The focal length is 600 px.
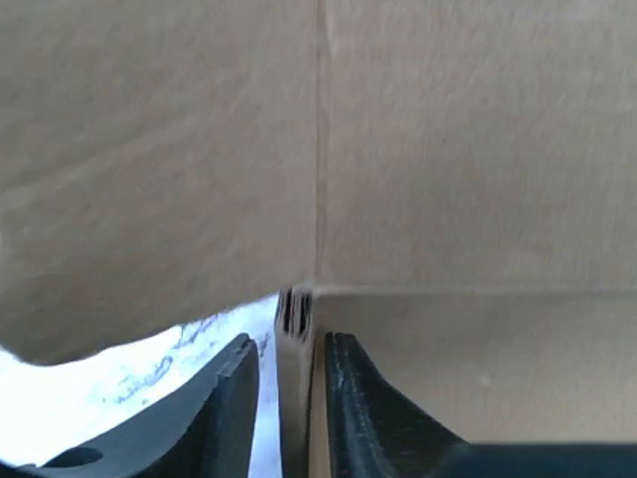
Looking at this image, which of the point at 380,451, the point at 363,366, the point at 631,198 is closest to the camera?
the point at 380,451

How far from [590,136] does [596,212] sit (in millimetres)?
13

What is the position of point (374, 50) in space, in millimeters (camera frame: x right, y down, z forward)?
(8, -26, 83)

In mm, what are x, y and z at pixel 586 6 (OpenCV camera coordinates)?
(36, -31, 81)

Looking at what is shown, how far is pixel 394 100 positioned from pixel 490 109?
1.4 centimetres

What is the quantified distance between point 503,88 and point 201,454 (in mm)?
66

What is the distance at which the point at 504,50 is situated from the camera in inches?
3.28

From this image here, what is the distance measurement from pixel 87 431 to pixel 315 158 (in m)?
0.14

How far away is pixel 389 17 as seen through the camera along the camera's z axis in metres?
0.08

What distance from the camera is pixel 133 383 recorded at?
0.608ft

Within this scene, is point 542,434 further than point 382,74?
Yes

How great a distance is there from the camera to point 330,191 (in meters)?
0.09

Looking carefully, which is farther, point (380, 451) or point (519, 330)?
point (519, 330)

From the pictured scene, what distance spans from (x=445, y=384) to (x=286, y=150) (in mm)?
105

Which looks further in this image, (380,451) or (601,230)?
(601,230)

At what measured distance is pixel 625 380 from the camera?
166mm

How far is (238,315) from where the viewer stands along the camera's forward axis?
0.619ft

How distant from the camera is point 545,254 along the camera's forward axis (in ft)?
0.32

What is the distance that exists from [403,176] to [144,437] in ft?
0.18

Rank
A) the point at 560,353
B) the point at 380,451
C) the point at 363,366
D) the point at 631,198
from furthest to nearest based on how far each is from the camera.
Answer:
the point at 560,353
the point at 363,366
the point at 631,198
the point at 380,451

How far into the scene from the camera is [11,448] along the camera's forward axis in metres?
0.18

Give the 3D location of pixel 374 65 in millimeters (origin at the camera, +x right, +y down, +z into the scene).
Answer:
(8, -24, 84)

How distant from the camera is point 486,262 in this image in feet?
0.32
